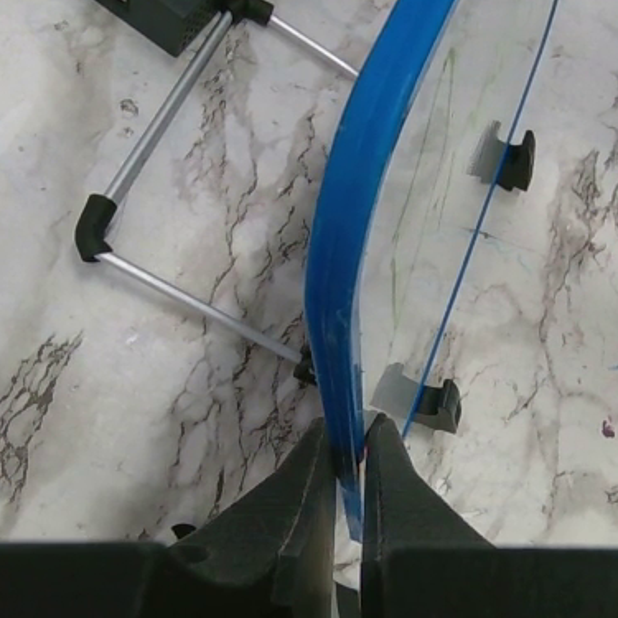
> fingertips to the metal-rod stand seen at (243, 7) under 30cm?
A. Yes B. No
A. Yes
